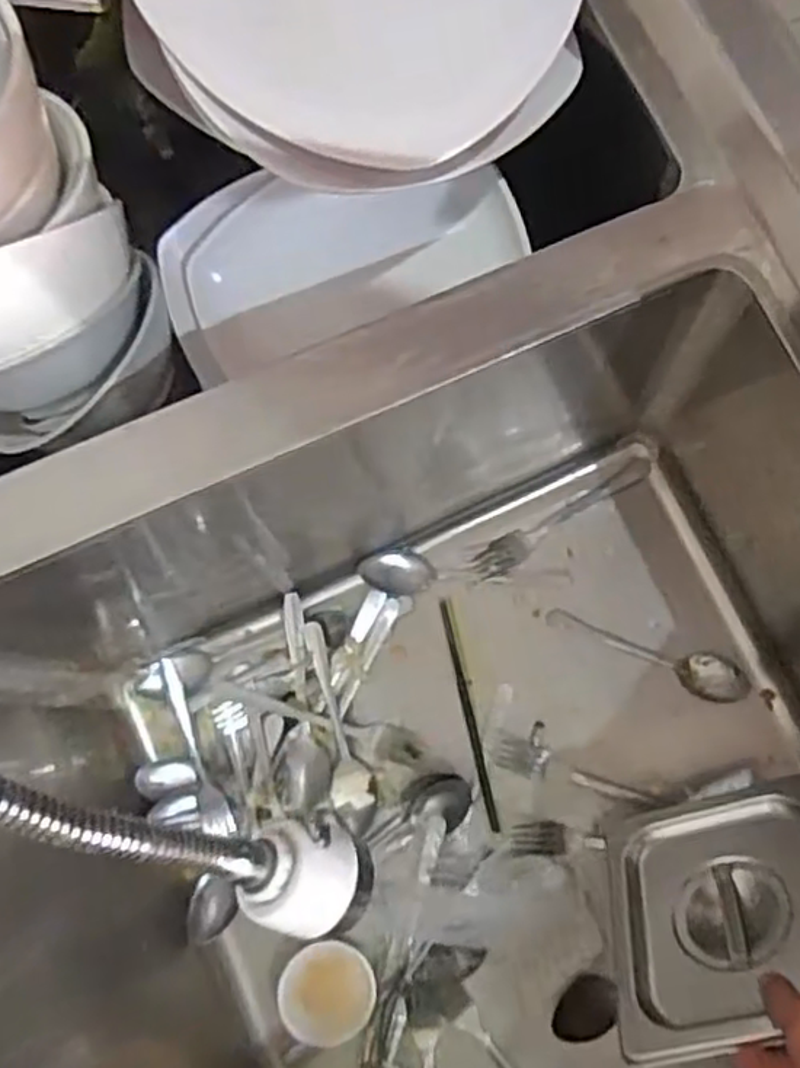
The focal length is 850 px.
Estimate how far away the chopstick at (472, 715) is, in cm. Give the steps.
Edge pixels: (445, 599), (494, 830)
Physical size across the view ≈ 19.3 cm
Size in the image = √((494 − 445)² + (830 − 599)²) = 236 px
Distance from the camera = focal length × physical size / size in the image = 850 × 19.3 / 236 = 69.5 cm
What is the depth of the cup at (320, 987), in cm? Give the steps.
Edge pixels: (326, 940), (326, 1049)
Physical size across the view ≈ 8.3 cm
Size in the image = 1049 − 940 = 109 px
Distance from the camera = focal length × physical size / size in the image = 850 × 8.3 / 109 = 64.7 cm
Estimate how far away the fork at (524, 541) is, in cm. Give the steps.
Edge pixels: (473, 575), (652, 465)
Physical size across the view ≈ 17.8 cm
Size in the image = √((652 − 473)² + (575 − 465)²) = 210 px
Distance from the camera = focal length × physical size / size in the image = 850 × 17.8 / 210 = 72.0 cm
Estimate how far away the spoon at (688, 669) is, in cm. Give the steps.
Edge pixels: (545, 618), (751, 688)
Physical size across the view ≈ 17.8 cm
Size in the image = √((751 − 545)² + (688 − 618)²) = 218 px
Distance from the camera = focal length × physical size / size in the image = 850 × 17.8 / 218 = 69.4 cm
